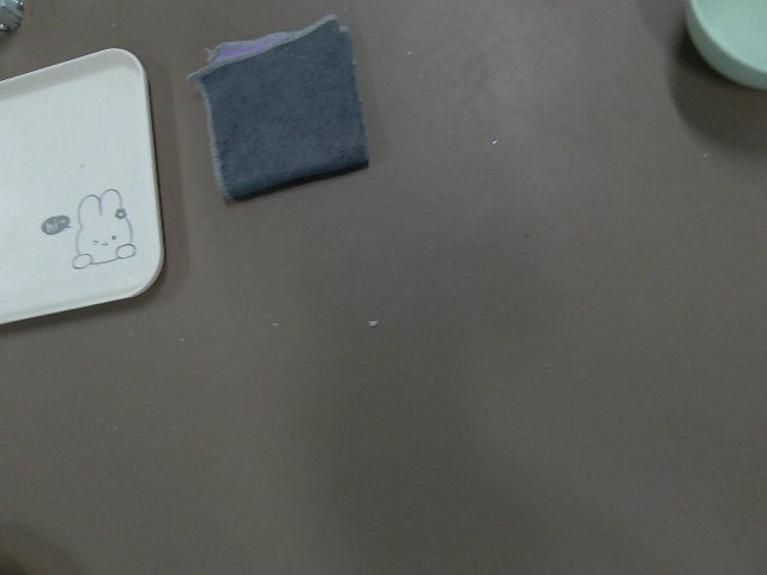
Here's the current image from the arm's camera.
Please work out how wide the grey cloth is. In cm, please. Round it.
Around 13 cm, I'd say.

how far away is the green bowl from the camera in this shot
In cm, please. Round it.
It's roughly 38 cm from the lens.

